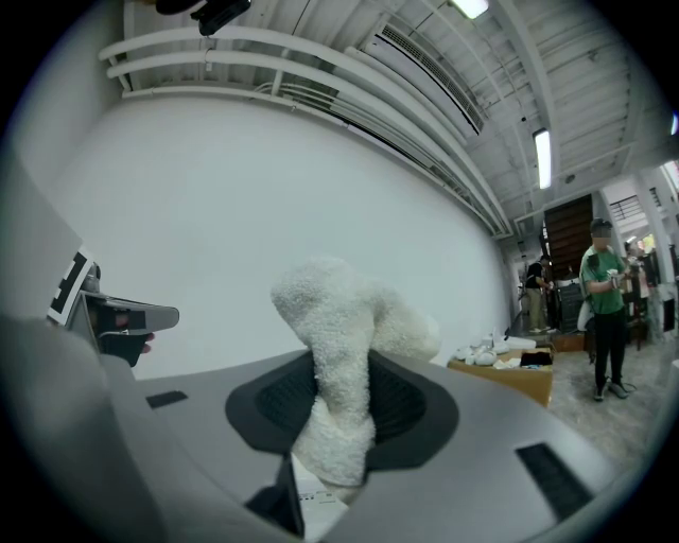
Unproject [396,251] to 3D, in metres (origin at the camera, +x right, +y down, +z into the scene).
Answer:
(0.357, -0.136, 1.030)

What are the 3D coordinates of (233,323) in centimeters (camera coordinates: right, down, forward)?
(-41.7, 19.9, 53.0)

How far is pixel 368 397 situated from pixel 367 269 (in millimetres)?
809

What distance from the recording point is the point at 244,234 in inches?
23.87

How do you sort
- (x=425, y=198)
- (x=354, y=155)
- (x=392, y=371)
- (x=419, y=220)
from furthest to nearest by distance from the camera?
1. (x=425, y=198)
2. (x=419, y=220)
3. (x=354, y=155)
4. (x=392, y=371)

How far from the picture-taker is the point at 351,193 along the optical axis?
0.95 metres

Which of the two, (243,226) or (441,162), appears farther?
(441,162)

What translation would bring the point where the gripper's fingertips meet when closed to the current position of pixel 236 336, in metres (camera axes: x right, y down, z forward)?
(-0.402, 0.195, 0.417)

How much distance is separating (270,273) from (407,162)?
1553mm

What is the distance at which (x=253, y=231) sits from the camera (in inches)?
24.66

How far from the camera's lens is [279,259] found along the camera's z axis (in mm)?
665

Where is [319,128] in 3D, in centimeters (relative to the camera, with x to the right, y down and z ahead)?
(-16.8, -105.8, 93.9)

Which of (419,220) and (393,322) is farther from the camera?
(419,220)

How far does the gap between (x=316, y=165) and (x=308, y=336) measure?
1031mm

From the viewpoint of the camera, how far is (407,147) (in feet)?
4.15

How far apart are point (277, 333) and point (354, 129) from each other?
146.1 centimetres

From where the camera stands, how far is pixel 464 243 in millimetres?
1706

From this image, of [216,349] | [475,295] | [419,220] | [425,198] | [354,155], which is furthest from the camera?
[475,295]

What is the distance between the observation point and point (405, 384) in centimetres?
6.3

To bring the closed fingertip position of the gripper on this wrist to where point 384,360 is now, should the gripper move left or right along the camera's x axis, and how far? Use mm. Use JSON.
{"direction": "right", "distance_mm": 32}

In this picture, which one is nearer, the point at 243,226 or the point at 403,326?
the point at 403,326

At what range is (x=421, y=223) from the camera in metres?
1.27

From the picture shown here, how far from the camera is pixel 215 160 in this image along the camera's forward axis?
0.57 meters

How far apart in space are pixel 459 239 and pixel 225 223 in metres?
2.20

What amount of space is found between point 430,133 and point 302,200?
1331mm

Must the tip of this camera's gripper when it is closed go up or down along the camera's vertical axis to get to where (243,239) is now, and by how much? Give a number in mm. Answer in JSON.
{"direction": "up", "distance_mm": 192}

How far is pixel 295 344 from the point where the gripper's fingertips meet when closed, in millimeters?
611
